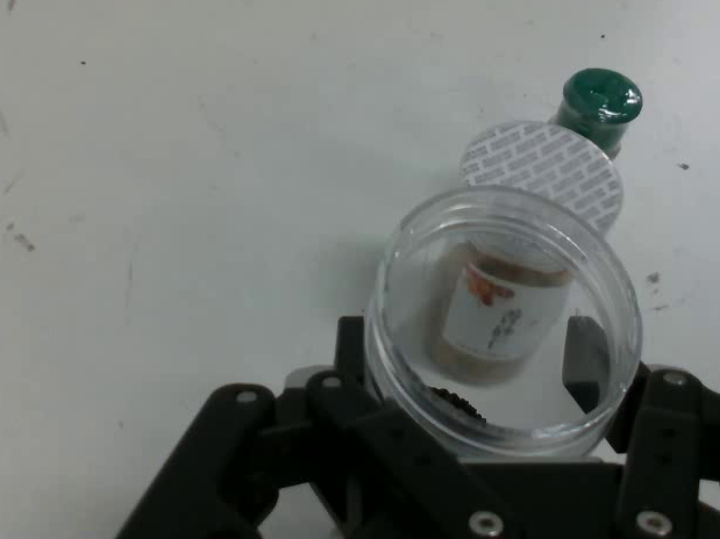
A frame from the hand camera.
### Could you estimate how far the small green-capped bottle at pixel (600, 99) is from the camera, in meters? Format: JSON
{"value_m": 0.322}

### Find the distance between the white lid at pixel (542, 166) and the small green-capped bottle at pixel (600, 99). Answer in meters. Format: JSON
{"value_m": 0.073}

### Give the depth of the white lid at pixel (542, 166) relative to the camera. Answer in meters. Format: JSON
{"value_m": 0.272}

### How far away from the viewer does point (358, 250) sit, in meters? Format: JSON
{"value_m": 0.391}

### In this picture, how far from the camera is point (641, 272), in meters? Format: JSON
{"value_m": 0.395}

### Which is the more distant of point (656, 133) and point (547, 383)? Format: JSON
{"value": "point (656, 133)"}

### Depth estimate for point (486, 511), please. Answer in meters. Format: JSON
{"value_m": 0.096}

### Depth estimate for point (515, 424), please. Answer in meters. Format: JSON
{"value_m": 0.337}

